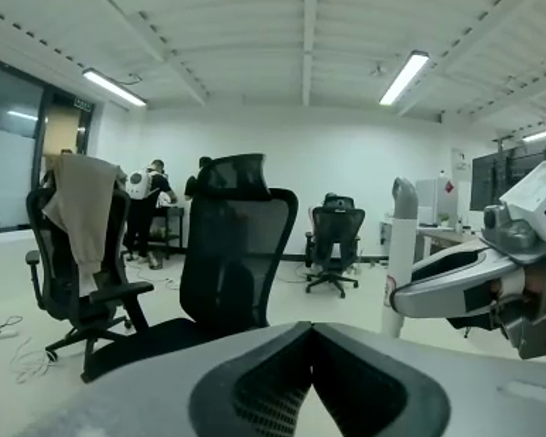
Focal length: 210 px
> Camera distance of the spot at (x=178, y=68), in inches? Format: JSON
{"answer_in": 101.7}
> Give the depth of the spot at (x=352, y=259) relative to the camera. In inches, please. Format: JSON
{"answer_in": 84.0}
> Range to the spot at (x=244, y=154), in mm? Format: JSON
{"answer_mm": 815}
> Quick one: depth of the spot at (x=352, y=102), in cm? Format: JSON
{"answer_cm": 326.8}
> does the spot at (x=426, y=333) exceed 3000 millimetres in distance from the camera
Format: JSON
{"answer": false}
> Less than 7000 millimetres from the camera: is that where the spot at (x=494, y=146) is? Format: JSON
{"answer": true}
